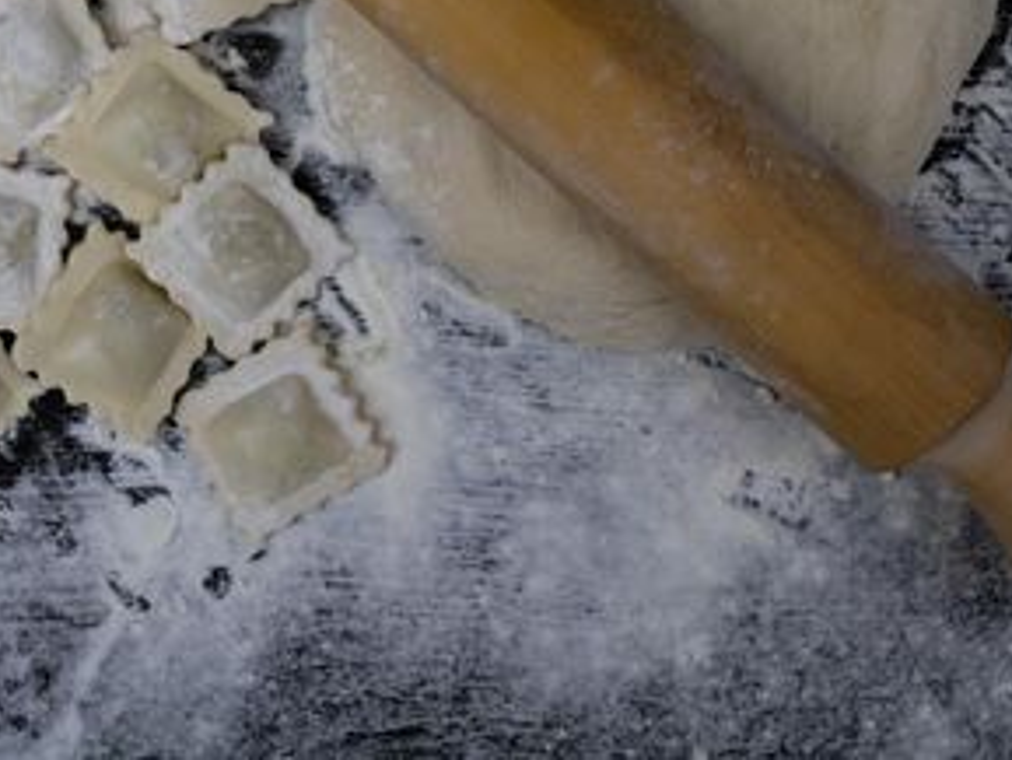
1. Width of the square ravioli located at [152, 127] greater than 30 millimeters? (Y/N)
Y.
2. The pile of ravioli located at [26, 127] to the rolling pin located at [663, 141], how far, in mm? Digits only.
215
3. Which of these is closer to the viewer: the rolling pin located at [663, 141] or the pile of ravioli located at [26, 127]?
rolling pin
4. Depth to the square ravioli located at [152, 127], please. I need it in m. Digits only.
0.813
